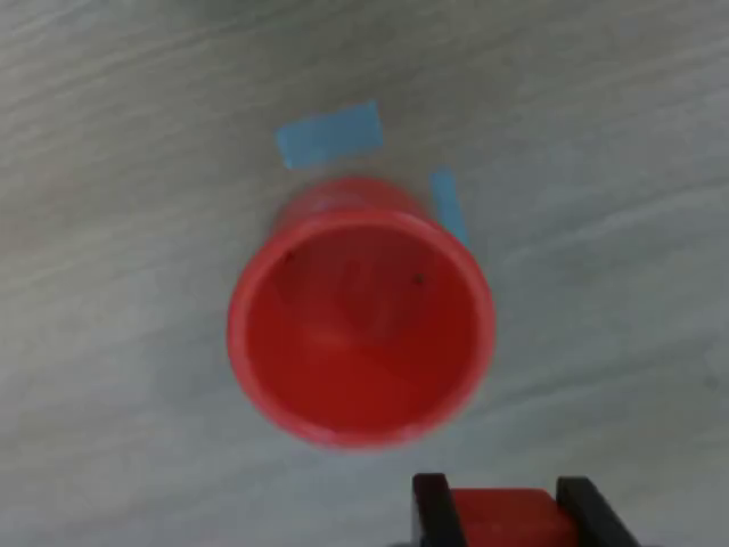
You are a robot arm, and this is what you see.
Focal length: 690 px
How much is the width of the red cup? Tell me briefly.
The red cup: about 93 millimeters.

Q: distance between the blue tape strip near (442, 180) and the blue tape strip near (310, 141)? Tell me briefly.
I'd say 60 millimeters.

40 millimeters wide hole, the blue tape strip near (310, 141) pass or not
yes

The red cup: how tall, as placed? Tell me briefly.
It stands 75 millimeters high.

